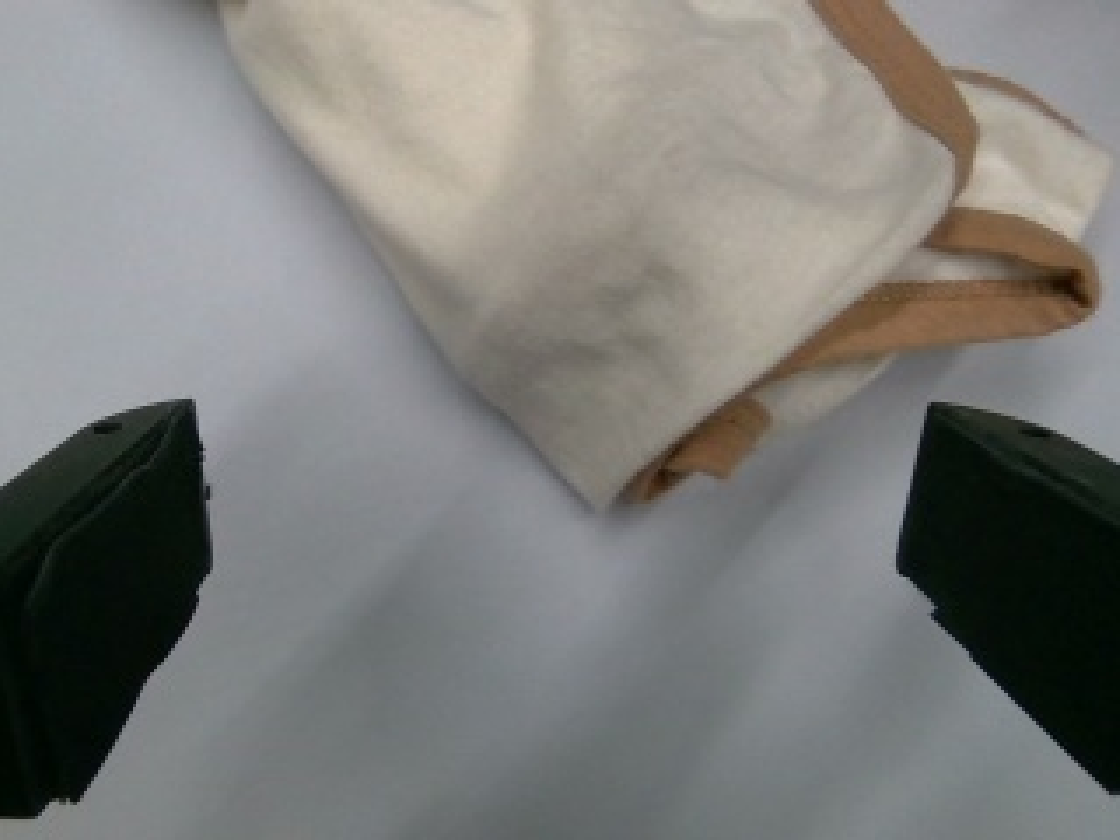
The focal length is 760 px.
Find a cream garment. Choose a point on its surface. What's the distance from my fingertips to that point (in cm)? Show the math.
Where the fingertips would meet: at (566, 463), depth ~ 11.2 cm
Cream garment: at (649, 180), depth ~ 11.0 cm
Forward = object depth - fingertip depth = 11.0 - 11.2 = -0.2 cm
Right of the fingertips ~ 1.2 cm
Down from the fingertips ~ -4.1 cm
Straight-line distance = sqrt(forward**2 + right**2 + down**2) = sqrt((-0.2)**2 + 1.2**2 + (-4.1)**2) = 4.3 cm
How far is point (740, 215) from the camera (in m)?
0.108
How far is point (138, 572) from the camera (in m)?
0.076
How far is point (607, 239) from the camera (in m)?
0.111
